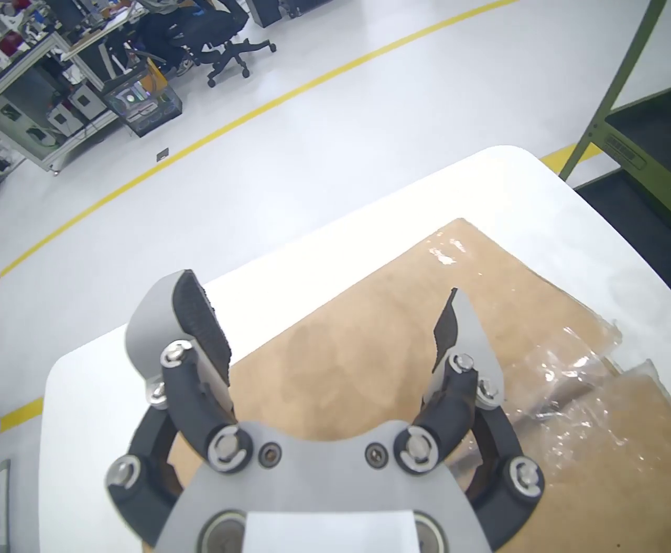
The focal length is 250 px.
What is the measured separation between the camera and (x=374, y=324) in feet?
0.567

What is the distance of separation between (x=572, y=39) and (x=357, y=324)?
247.6cm

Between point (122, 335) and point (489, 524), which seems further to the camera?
point (122, 335)

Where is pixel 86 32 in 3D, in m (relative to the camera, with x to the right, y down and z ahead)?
(-1.871, -1.917, 1.651)

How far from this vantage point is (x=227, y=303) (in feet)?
1.358

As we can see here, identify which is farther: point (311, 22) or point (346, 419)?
point (311, 22)

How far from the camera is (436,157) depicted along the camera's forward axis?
120.0 centimetres

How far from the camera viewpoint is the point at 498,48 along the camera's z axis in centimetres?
144.0

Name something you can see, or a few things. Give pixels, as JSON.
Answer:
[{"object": "green metal rack", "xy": [619, 131]}, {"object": "crinkled tape", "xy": [565, 365]}]

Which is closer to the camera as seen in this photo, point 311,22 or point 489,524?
point 489,524

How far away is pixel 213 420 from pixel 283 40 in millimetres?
3086

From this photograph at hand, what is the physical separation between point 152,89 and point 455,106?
2.276 m

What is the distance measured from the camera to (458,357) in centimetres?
8.6

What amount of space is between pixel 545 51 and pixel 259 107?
6.175ft

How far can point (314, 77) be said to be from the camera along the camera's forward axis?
177.6cm

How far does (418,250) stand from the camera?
0.618ft

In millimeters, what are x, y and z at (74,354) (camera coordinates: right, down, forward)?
(-506, 152, 469)

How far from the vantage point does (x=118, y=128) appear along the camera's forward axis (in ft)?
7.548
